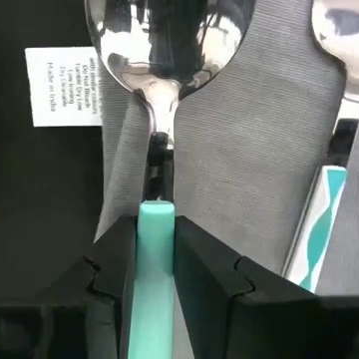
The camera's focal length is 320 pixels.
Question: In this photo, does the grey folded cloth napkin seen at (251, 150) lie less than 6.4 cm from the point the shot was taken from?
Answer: No.

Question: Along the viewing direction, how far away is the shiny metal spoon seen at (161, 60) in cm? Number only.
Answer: 8.4

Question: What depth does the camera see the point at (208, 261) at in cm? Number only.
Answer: 7.5

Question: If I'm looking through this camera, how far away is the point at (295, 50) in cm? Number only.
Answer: 9.7

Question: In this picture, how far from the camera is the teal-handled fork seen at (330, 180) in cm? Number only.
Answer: 10.6

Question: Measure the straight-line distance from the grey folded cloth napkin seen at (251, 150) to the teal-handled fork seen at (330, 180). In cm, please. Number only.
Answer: 2.5

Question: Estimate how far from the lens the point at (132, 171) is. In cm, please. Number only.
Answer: 10.3

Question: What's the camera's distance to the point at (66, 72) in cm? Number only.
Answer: 10.0

